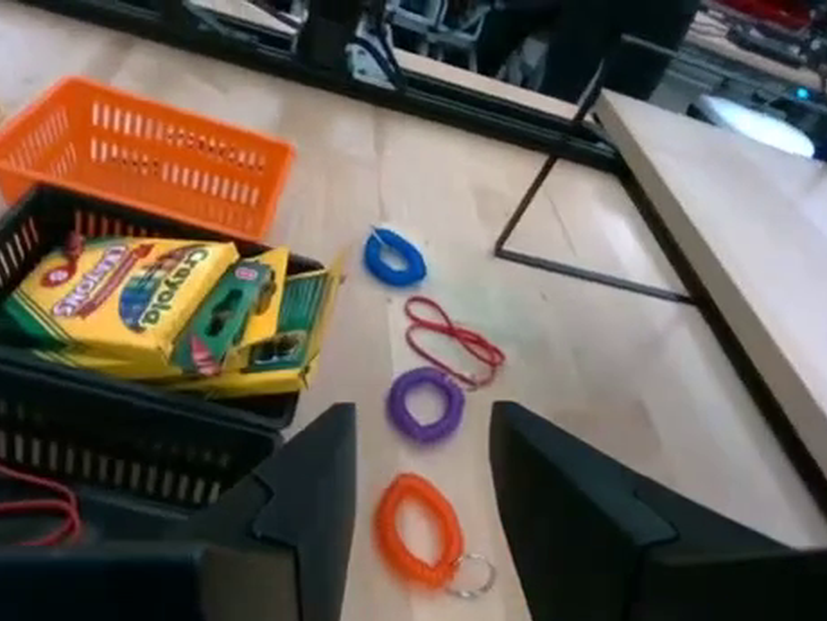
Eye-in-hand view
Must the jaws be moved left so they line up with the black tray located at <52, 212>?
yes

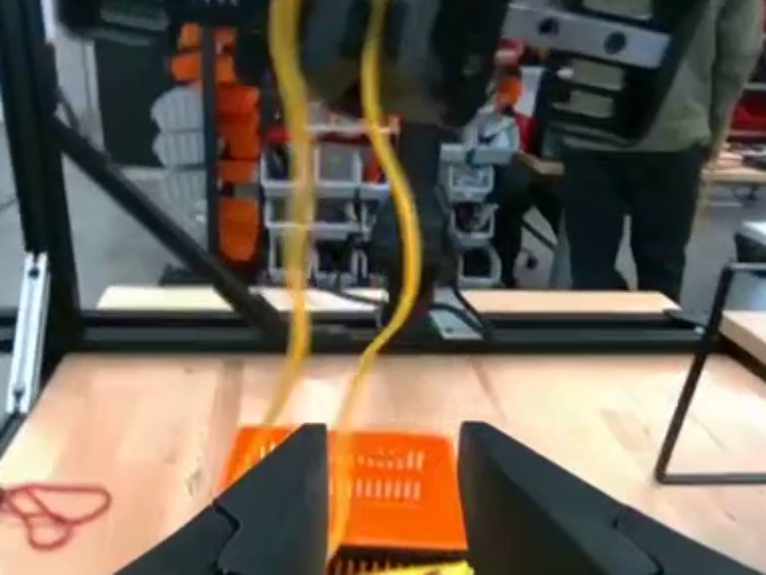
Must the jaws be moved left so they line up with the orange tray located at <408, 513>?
no

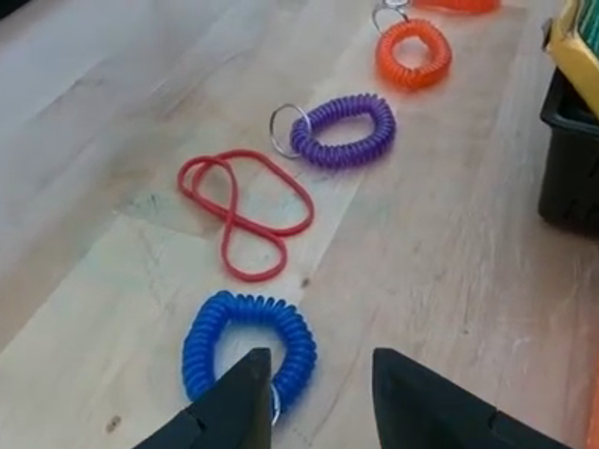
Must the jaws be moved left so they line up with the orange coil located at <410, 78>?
no

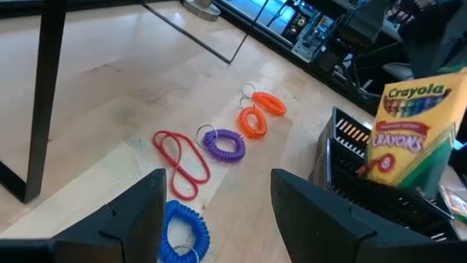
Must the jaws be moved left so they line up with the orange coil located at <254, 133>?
no

